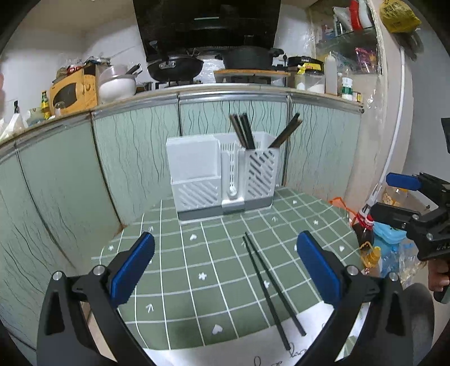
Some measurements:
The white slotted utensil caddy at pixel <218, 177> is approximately 23.7 cm in width.
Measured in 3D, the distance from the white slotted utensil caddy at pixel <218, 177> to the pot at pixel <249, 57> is 74.7 cm.
